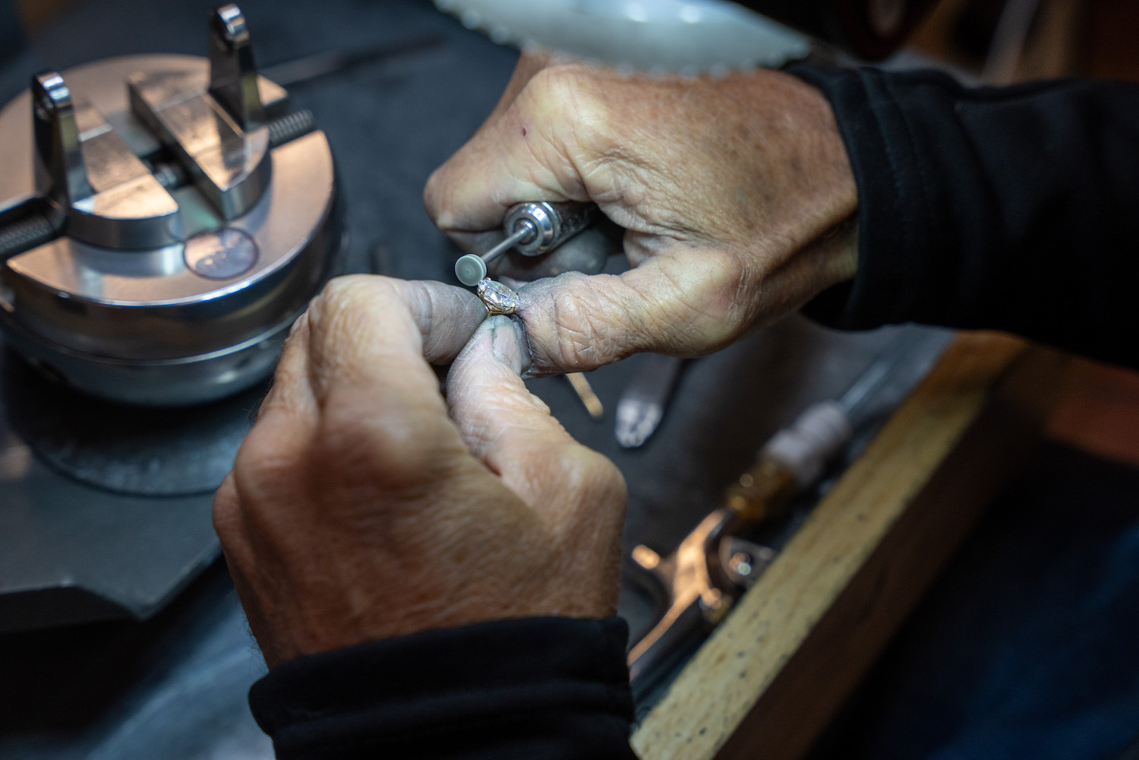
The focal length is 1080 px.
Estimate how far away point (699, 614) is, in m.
0.32
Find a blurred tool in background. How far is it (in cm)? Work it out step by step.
Position in the image: (738, 522)
Opposite edges: (629, 669), (902, 341)
Size in pixels = √((902 - 629)² + (669 - 341)²) = 427 px
True size ≈ 13.2 cm
Depth = focal length × true size / size in pixels = 1080 × 13.2 / 427 = 33.4 cm
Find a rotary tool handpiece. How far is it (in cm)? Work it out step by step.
Position in the image: (530, 234)
Opposite edges: (455, 271), (591, 203)
Size in pixels = √((591 - 455)² + (271 - 203)²) = 152 px
True size ≈ 4.0 cm
Depth = focal length × true size / size in pixels = 1080 × 4.0 / 152 = 28.4 cm
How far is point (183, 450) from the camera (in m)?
0.30
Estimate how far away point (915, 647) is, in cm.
40.7
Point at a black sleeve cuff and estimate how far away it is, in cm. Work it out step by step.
Position in the image: (876, 198)
Opposite edges: (867, 68), (878, 326)
Size in pixels = √((878 - 867)² + (326 - 68)²) = 258 px
True size ≈ 7.3 cm
Depth = focal length × true size / size in pixels = 1080 × 7.3 / 258 = 30.6 cm
